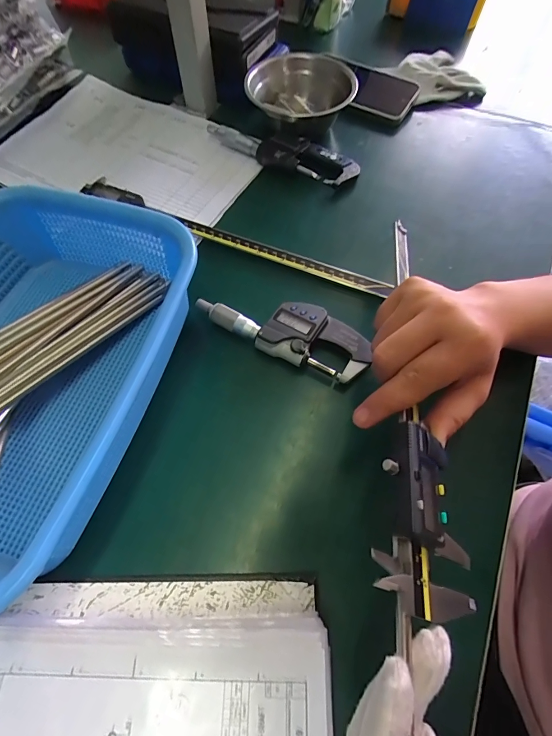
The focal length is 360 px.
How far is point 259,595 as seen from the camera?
23.4cm

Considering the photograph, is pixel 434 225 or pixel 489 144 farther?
pixel 489 144

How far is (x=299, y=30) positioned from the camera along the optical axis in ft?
1.71

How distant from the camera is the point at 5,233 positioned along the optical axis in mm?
313

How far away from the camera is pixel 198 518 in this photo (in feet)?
0.86

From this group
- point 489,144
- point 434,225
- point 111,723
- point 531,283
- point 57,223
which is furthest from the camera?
point 489,144

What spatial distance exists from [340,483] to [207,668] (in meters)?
0.14

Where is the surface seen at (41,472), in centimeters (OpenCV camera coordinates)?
(-18.1, 8.1, 27.8)

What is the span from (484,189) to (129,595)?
0.50 meters

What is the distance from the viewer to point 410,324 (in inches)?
8.18

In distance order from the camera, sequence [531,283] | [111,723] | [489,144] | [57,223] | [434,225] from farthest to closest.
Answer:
[489,144] > [434,225] > [57,223] > [531,283] > [111,723]

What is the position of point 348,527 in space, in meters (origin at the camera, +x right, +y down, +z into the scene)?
(0.051, 0.112, 0.252)

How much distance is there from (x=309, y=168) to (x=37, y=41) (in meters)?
0.36

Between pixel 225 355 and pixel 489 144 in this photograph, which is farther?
pixel 489 144

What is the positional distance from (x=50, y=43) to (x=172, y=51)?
0.17 m

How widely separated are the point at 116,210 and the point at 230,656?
32.0 cm

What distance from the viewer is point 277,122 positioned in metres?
0.41

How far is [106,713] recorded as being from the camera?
0.629ft

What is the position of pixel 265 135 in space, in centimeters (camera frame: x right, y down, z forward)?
(-1.3, -29.4, 45.4)

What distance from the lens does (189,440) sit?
0.29 m

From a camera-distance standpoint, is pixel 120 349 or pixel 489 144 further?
pixel 489 144

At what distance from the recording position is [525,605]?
0.953 ft

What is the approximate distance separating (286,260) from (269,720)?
333mm
